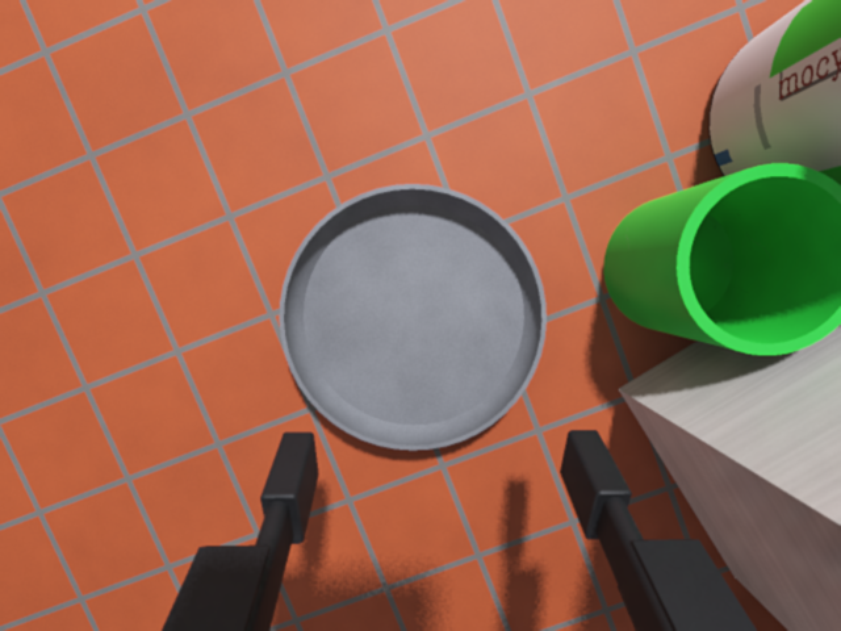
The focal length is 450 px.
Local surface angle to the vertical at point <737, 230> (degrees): 0 deg
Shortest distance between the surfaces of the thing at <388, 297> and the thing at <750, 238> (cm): 2.9 centimeters
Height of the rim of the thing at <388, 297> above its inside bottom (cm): 1.2 centimeters
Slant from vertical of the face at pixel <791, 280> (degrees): 0 deg
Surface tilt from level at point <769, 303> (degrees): 90 deg
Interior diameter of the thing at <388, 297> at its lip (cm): 10.0 centimeters
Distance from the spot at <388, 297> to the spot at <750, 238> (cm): 14.1 centimeters
